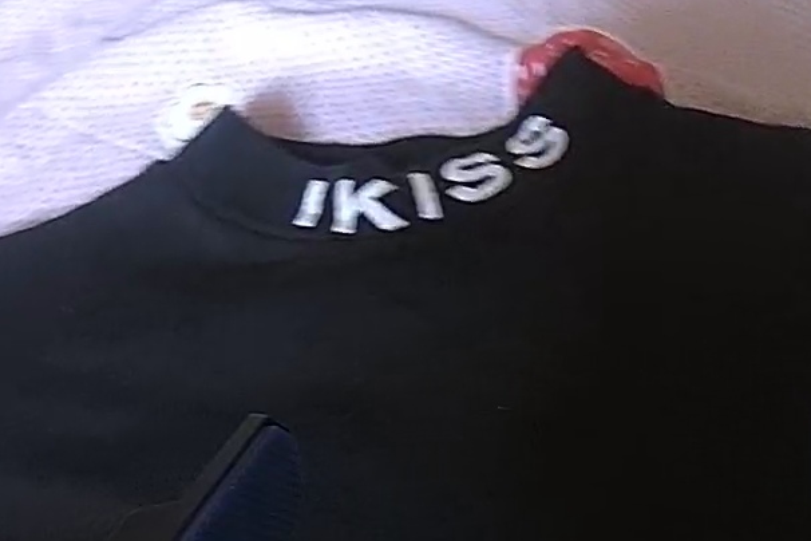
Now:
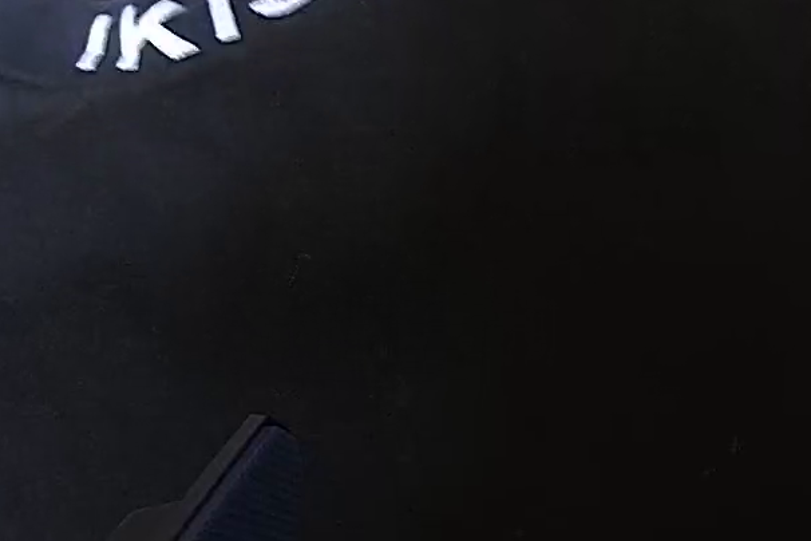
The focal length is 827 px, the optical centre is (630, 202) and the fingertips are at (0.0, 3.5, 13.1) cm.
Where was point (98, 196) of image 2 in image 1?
[324, 339]
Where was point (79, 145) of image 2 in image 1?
[302, 292]
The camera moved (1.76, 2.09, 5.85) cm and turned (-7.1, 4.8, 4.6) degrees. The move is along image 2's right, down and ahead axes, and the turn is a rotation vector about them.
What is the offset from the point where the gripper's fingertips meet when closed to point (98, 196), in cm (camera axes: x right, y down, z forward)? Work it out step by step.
Match in image 1: (324, 339)
Lens distortion: too large to triangulate
Estimated depth ≈ 15.9 cm
Right of the camera ≈ -12.1 cm
Down from the camera ≈ -0.1 cm
Offset = (right, down, depth) - fingertips = (-12.1, -0.1, 15.9) - (0.0, 3.5, 13.1) = (-12.1, -3.6, 2.8) cm
Would the fingertips close on that exact spot? no
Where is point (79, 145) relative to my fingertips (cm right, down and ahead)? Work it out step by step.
Match in image 1: (302, 292)
Lens distortion: too large to triangulate
Estimated depth ≈ 16.8 cm
Right of the camera ≈ -13.4 cm
Down from the camera ≈ -1.4 cm
Offset = (right, down, depth) - fingertips = (-13.4, -1.4, 16.8) - (0.0, 3.5, 13.1) = (-13.4, -4.9, 3.7) cm
Would the fingertips close on that exact spot? no
